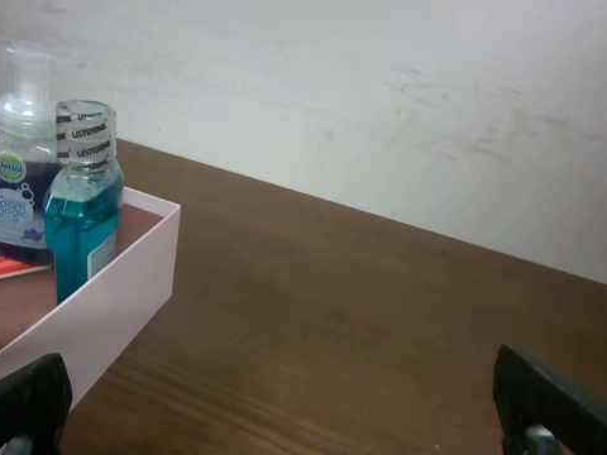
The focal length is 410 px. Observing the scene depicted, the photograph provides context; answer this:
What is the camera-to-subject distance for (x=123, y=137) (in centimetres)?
65.8

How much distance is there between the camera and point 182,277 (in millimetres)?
389

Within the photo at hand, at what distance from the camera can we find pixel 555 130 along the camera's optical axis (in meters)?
0.545

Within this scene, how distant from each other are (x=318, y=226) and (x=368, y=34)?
25.6 centimetres

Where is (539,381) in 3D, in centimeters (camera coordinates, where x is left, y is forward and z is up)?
(-4.5, 8.2, -2.9)

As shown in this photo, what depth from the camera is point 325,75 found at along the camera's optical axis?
0.564 m

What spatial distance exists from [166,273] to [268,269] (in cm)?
12.8

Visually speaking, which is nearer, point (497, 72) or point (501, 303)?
point (501, 303)

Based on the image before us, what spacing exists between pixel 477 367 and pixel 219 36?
1.689 ft

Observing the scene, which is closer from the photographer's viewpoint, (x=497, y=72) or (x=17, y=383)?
(x=17, y=383)

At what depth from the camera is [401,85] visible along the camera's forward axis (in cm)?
55.3

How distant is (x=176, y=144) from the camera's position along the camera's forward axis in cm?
64.7

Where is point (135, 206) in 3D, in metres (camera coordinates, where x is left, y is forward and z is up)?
(0.138, 0.326, 0.017)

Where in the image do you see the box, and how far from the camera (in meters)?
(137, 285), 0.283 meters

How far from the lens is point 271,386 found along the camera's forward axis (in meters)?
0.307

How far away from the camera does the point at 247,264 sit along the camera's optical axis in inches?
17.15

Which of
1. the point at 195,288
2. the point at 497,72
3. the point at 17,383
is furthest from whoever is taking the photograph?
the point at 497,72

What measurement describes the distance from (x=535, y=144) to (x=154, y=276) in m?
0.503
